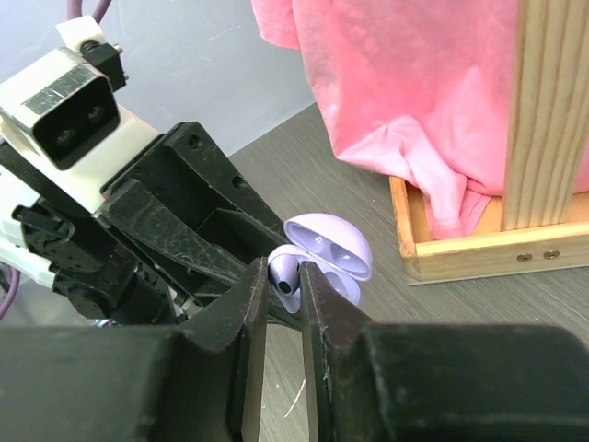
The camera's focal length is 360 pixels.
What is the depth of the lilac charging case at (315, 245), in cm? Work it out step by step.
Actual size ≈ 4.6 cm
Opposite edges: (284, 230), (371, 272)
Size in the image = √((371 − 284)² + (272 − 230)²) = 97 px
Distance = focal length × actual size / size in the image = 360 × 4.6 / 97 = 17.1 cm
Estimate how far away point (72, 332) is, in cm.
3.4
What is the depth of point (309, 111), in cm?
67.4
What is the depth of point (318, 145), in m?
0.598
